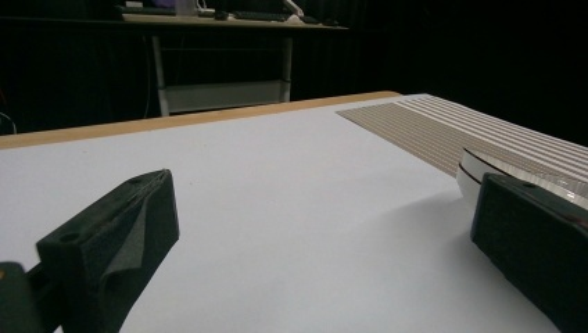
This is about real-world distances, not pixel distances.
[request] What is the Euclidean distance between the point at (329, 88) and the point at (162, 15)?
[reply] 46.2 in
[request] What's the distance from my viewpoint to the point at (298, 65)?
[reply] 75.1 in
[request] Tell me which of the point at (438, 163) and the point at (458, 143) sits nearer to the lens.
[reply] the point at (438, 163)
[request] In this picture, how far from the camera is the point at (412, 226)?
[reply] 11.1 in
